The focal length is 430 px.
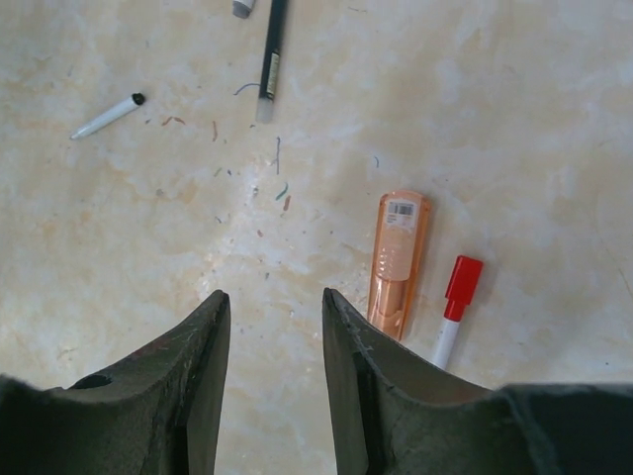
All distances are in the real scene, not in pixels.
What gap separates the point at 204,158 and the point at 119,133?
0.09 meters

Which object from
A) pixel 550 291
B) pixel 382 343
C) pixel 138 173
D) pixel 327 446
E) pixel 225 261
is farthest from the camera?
pixel 138 173

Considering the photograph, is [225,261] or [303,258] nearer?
[303,258]

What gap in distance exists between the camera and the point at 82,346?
349 millimetres

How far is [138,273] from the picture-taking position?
326mm

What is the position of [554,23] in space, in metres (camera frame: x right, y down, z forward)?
(0.119, -0.108, 0.223)

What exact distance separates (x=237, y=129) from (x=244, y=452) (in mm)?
222

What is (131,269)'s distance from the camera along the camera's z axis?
32.9cm

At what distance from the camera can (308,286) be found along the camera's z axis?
0.27 metres

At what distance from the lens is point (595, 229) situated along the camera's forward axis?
0.21 metres

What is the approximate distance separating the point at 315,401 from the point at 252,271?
92 mm

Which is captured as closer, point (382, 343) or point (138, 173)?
point (382, 343)

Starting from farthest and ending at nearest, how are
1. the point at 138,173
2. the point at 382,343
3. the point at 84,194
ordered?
1. the point at 84,194
2. the point at 138,173
3. the point at 382,343

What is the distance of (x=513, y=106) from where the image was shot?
0.23m

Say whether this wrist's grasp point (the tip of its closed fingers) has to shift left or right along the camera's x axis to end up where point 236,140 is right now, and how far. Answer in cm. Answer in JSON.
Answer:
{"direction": "left", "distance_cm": 4.1}

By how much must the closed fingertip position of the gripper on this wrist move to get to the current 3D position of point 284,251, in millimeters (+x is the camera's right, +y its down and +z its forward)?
(-7, -12, 130)

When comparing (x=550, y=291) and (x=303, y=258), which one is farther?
(x=303, y=258)

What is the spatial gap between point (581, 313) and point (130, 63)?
35.0cm

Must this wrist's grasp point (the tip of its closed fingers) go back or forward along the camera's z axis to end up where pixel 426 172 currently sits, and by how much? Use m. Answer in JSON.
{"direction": "forward", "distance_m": 0.097}

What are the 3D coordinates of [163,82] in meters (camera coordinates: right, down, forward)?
(-0.117, -0.118, 0.320)

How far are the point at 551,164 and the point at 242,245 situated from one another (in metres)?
0.19

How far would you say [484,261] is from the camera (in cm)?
23.3

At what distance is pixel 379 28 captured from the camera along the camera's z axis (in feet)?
0.84

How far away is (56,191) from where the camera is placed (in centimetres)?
36.5

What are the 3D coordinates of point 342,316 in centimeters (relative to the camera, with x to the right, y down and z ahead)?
(0.7, 2.1, 11.6)

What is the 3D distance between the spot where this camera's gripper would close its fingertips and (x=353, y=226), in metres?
0.12

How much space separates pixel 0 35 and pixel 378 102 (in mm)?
399
